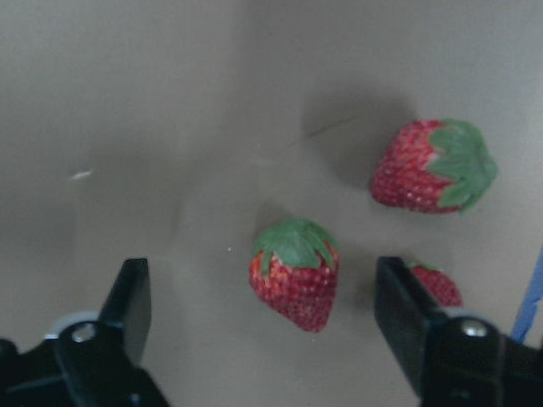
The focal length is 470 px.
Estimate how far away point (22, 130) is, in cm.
14.1
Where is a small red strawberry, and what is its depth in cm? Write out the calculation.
Position in the image: (295, 261)
Opposite edges: (284, 314), (307, 221)
Size in pixels = √((307 − 284)² + (314 − 221)²) = 96 px
Actual size ≈ 3.2 cm
Distance from the camera = focal length × actual size ÷ size in pixels = 470 × 3.2 ÷ 96 = 15.7 cm
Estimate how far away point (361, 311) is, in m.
0.195
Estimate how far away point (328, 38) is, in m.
0.145
